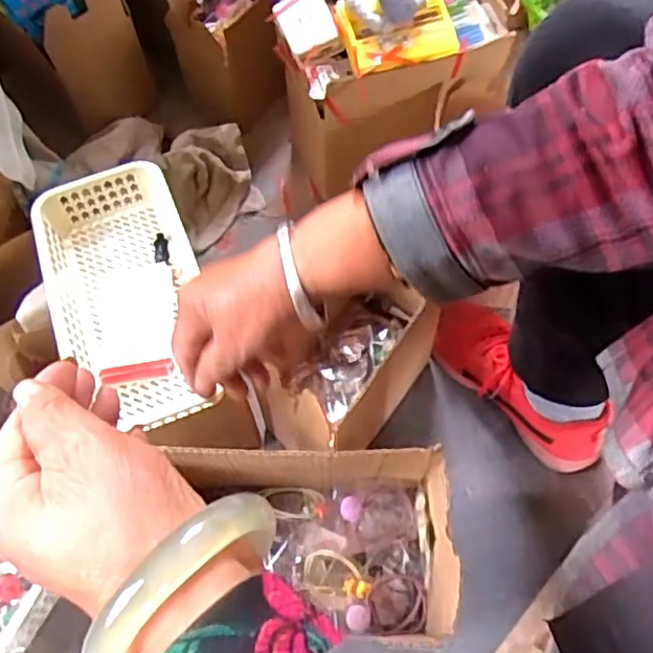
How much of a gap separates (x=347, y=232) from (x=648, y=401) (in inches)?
6.62

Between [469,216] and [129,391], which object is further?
[129,391]

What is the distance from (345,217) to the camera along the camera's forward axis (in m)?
0.36

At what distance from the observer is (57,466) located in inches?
8.54

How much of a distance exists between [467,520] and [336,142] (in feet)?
1.45

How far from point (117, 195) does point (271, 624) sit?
541mm

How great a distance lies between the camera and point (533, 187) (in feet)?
1.06

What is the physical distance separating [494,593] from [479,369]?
222mm

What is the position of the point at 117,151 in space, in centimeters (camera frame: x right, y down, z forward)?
(-28.2, -23.7, 85.5)

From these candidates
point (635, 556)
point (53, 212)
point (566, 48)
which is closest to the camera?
point (635, 556)

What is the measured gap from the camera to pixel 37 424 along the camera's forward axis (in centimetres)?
23.5

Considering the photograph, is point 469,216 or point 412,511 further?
point 412,511

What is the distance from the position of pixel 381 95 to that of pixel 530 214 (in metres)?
0.44

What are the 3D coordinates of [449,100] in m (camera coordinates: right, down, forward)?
(0.143, -0.263, 0.756)

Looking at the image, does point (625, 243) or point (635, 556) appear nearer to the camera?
point (635, 556)

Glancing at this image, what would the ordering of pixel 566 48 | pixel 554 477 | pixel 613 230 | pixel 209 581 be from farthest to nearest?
pixel 554 477 → pixel 566 48 → pixel 613 230 → pixel 209 581

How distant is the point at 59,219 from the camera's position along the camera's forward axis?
2.106ft

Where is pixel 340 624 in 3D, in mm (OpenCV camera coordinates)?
(11, 248, 562)

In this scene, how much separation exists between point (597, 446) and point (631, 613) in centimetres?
45.2

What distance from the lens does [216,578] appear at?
199mm

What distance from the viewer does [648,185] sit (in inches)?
12.41

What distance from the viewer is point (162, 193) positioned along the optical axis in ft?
2.06

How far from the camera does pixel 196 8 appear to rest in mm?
872
